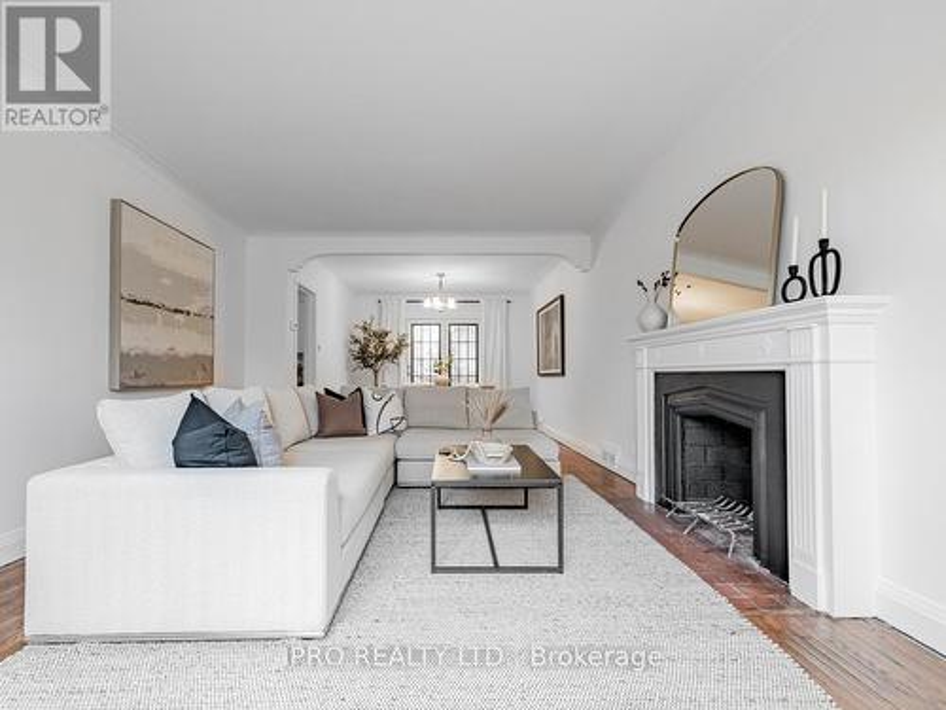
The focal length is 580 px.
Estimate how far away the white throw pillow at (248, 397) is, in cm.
303.3
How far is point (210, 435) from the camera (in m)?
2.14
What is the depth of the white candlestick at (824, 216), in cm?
232.8
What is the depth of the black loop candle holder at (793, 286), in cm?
254.3
